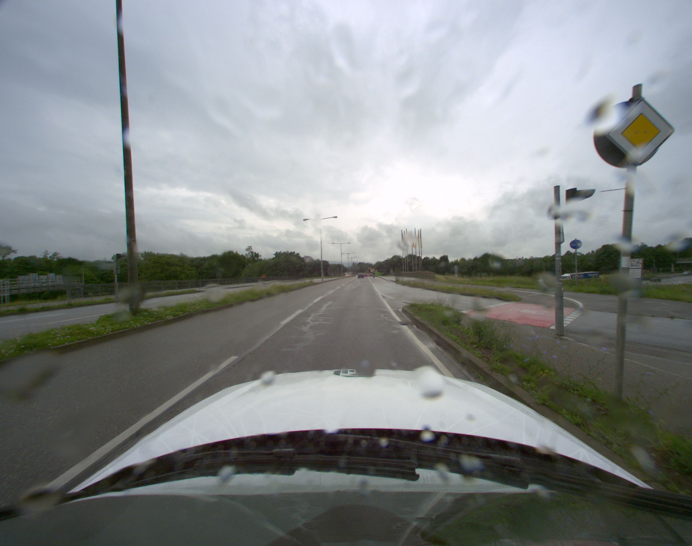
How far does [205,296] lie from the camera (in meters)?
11.8

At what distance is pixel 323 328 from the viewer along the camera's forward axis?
6938 mm

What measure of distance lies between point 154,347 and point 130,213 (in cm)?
460

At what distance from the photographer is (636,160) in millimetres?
2336

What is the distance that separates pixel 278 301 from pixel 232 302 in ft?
7.99

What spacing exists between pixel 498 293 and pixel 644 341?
34.1ft

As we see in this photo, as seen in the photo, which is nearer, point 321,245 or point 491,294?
point 491,294

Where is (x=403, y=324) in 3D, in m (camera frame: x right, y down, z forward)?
(1.50, 1.49, 7.33)

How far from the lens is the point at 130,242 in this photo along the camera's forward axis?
763 centimetres

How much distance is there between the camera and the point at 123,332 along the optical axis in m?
6.38

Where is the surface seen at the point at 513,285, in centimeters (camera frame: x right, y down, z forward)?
(1262, 112, 2006)

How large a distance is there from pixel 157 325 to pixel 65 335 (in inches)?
78.0

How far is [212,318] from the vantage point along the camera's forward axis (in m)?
8.69

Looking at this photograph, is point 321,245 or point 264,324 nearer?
point 264,324

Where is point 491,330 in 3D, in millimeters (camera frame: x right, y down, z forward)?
(2631, 1088, 4862)

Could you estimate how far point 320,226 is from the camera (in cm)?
4257

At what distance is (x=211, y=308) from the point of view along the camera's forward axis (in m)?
10.3

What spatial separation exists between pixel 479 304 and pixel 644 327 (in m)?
5.17

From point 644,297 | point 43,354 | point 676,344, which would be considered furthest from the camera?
point 644,297

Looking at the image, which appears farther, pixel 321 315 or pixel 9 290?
pixel 9 290

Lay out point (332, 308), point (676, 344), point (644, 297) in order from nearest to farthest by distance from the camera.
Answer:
point (676, 344)
point (332, 308)
point (644, 297)

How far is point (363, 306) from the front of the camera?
36.5ft

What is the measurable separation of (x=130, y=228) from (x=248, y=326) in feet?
14.9
